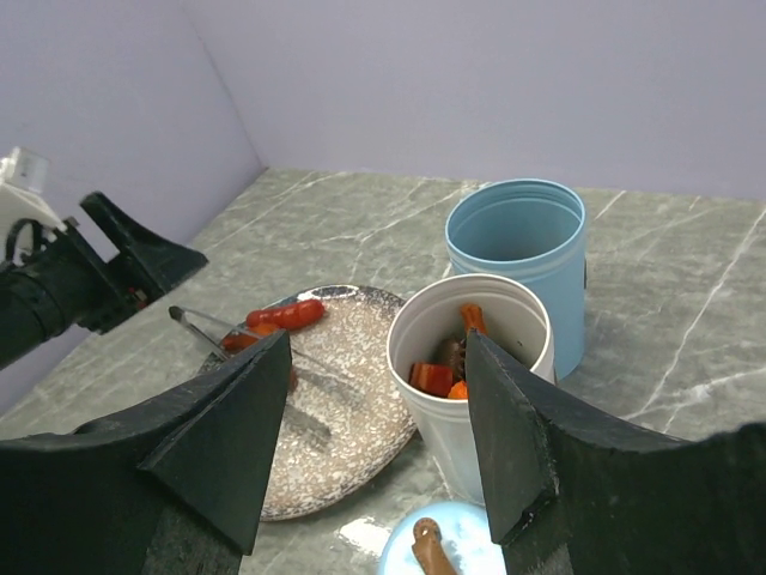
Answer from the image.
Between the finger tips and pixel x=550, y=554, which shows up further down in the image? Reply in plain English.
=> In the image, pixel x=550, y=554 appears further down.
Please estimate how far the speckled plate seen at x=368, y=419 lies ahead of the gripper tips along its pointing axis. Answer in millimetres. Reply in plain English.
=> In the pointing direction, the distance still to close between the jaws and the speckled plate seen at x=368, y=419 is 104 millimetres.
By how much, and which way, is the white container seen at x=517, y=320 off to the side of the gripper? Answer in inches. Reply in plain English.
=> Measured sideways from the fingers, the position of the white container seen at x=517, y=320 is 3.8 inches to the right.
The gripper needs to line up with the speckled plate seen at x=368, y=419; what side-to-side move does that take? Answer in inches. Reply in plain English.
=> Taken left-right from the claw, the speckled plate seen at x=368, y=419 is located 0.7 inches to the left.
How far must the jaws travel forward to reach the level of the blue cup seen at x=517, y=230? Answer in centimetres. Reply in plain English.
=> The remaining forward travel before the fingers are even with the blue cup seen at x=517, y=230 is 23.1 centimetres.
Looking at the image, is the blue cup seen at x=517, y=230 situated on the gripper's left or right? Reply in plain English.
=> The side of the gripper that the blue cup seen at x=517, y=230 is on is the right.
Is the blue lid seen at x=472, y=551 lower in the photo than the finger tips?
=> Yes.
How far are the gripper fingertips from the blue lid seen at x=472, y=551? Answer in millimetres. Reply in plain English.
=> The blue lid seen at x=472, y=551 is located 248 millimetres from the end effector's fingertips.
